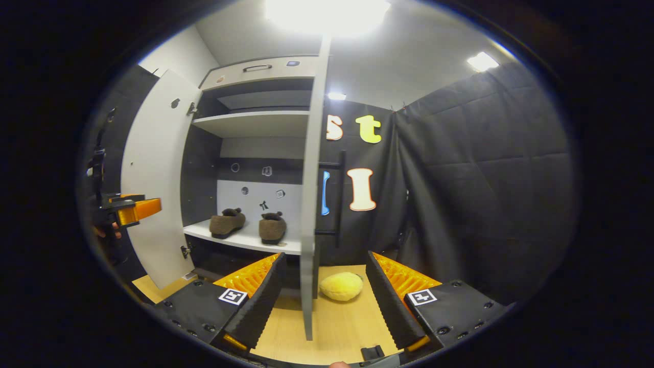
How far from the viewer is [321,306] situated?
483mm

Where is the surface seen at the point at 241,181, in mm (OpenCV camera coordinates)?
(-413, -37, 708)

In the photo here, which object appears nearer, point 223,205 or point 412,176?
point 223,205

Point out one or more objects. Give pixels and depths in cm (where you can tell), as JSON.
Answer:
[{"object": "yellow plush toy", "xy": [341, 286], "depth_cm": 53.4}, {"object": "wooden floor", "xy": [327, 327]}]

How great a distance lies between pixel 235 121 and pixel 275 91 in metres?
0.22

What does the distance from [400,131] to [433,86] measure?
0.53 meters

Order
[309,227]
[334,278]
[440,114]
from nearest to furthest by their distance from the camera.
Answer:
[309,227] → [334,278] → [440,114]

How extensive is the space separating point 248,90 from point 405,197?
1119 millimetres

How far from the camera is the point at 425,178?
828mm

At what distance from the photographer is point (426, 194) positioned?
807mm

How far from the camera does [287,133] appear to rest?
0.66 m

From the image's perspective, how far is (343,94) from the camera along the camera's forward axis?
42.55 inches

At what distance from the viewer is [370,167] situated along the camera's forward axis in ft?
3.46

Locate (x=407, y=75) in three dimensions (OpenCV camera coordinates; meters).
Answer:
(0.583, -0.934, 0.799)

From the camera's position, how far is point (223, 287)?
6.6 cm

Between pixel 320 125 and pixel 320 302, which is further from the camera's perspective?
pixel 320 302

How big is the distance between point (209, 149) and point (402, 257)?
1.30m

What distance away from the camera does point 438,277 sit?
559 mm
